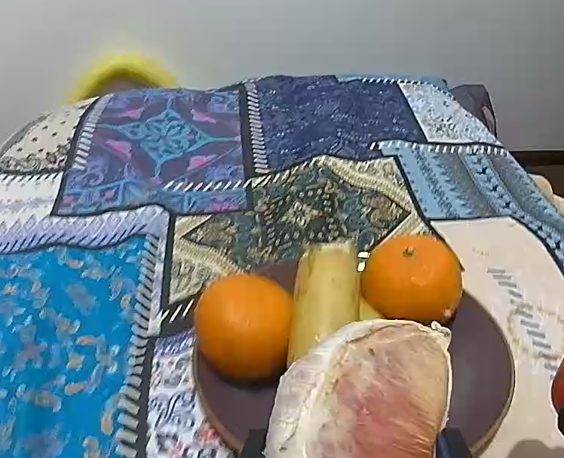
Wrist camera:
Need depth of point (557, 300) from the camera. Somewhere near 0.318 m.
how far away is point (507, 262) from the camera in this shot Maybe 0.354 m.
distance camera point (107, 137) I'd say 0.489 m.
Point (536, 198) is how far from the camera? Point (536, 198) sits about 0.469 m away.
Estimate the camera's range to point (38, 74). It's about 1.116 m away.
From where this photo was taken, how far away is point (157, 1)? About 1.129 m from the camera.
